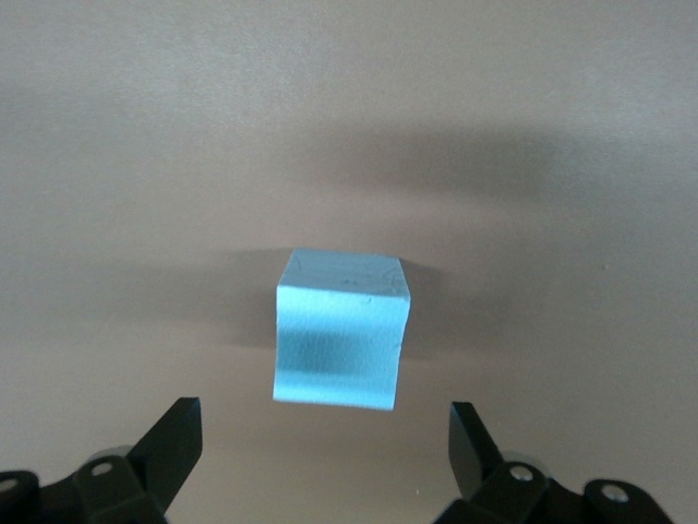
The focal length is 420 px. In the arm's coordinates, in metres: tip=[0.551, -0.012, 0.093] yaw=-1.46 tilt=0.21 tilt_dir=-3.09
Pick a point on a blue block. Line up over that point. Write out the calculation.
Blue block: at (339, 333)
Where the gripper would land: (330, 385)
Gap right in the image ≈ 0.005 m
Gap up in the image ≈ 0.026 m
Image right, in the arm's axes = (cos(yaw), sin(yaw)) = (cos(-1.46), sin(-1.46)) = (0.111, -0.994)
Image up, in the arm's axes = (-sin(yaw), cos(yaw)) = (0.994, 0.111)
Move = gap right × image right + gap up × image up = 0.005 × (0.111, -0.994) + 0.026 × (0.994, 0.111) = (0.026, -0.002) m
Target = tip + move = (0.551, -0.012) + (0.026, -0.002) = (0.577, -0.014) m
Distance to move = √(0.026² + (-0.002)²) = 0.026 m
Lined up already (within 0.02 m)? 0.026 ≥ 0.02, so no
